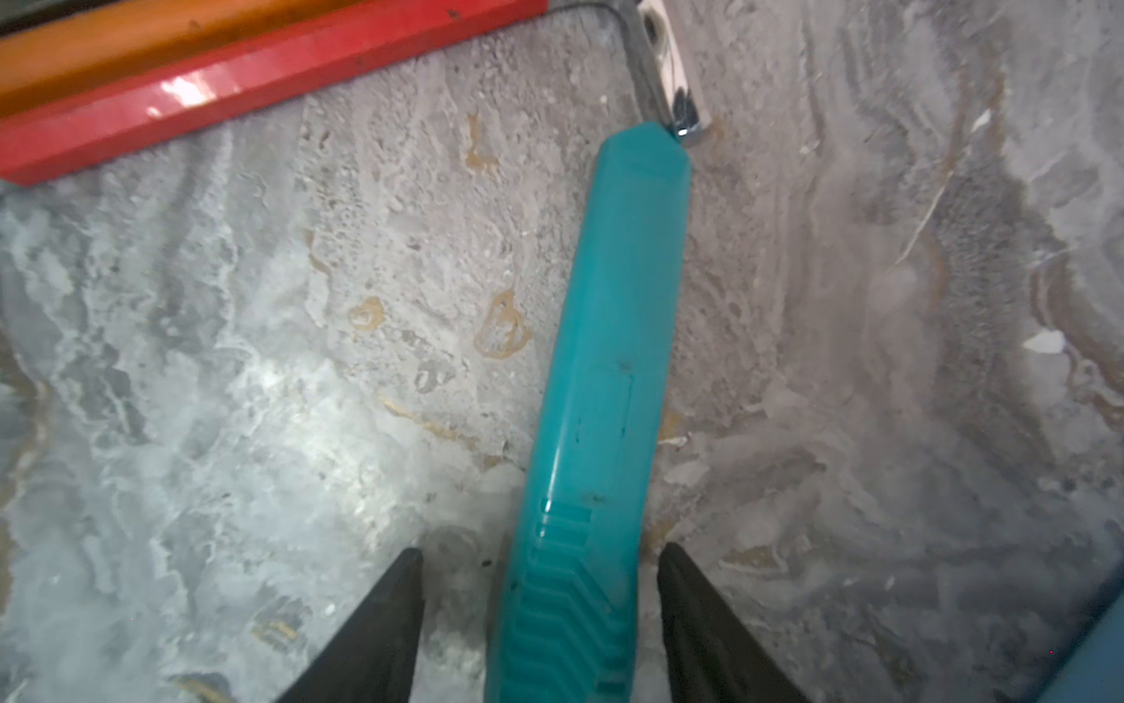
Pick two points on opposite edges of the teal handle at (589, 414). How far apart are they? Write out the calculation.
Real size ≈ 2.8 cm
Opposite edges: (541, 409), (659, 423)
Size in the image = sqrt((659 - 541)^2 + (423 - 409)^2) = 119 px
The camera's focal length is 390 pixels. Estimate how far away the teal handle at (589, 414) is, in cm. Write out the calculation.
Distance from the camera = focal length * real size / size in the image = 390 * 2.8 / 119 = 9.2 cm
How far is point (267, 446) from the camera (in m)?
0.10
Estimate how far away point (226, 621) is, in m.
0.10
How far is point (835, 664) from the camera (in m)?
0.11
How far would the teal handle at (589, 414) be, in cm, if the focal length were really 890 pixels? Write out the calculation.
Distance from the camera = focal length * real size / size in the image = 890 * 2.8 / 119 = 20.9 cm
